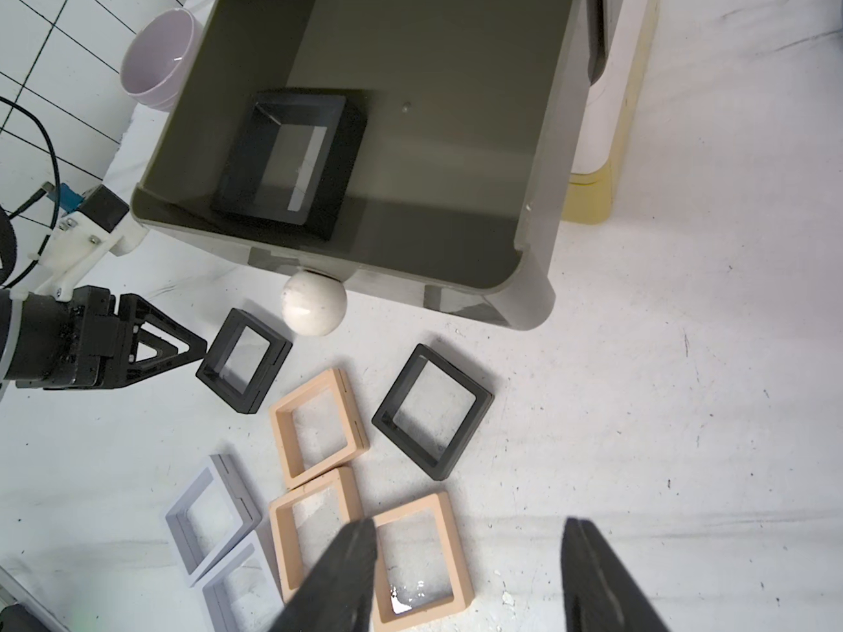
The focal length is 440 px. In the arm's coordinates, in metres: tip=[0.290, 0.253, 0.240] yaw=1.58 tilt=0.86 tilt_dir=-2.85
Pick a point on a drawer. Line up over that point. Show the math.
Drawer: at (434, 109)
Spot straight below the gripper: (572, 493)
Offset right in the picture ≈ -0.043 m
Offset up in the picture ≈ 0.176 m
Picture right, in the arm's axes = (cos(yaw), sin(yaw)) = (cos(1.58), sin(1.58)) = (-0.009, 1.000)
Picture up, in the arm's axes = (-sin(yaw), cos(yaw)) = (-1.000, -0.009)
Move = offset right · picture right + offset up · picture up = -0.043 · (-0.009, 1.000) + 0.176 · (-1.000, -0.009) = (-0.176, -0.045) m
Goal = tip + move = (0.290, 0.253) + (-0.176, -0.045) = (0.114, 0.208) m
Distance to move = √((-0.176)² + (-0.045)²) = 0.182 m
Lined up to begin with (within 0.02 m)? 0.182 ≥ 0.02, so no
